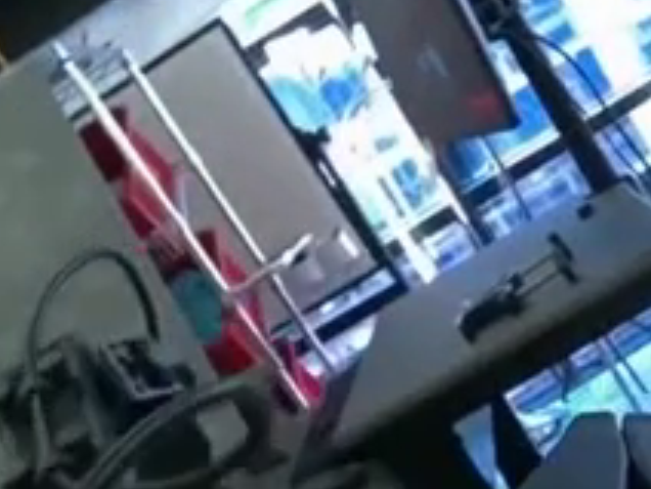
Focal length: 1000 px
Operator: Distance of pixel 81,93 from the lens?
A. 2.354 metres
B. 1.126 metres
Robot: A.
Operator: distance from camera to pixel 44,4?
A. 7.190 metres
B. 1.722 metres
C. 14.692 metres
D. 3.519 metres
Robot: D.
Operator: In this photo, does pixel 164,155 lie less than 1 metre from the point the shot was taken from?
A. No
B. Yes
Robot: A.
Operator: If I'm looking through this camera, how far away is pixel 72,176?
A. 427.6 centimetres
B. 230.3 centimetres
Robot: B.
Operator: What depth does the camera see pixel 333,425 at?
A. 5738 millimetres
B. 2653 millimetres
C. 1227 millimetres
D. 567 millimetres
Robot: C.
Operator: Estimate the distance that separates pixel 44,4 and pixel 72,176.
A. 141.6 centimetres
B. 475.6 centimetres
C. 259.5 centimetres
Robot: A.
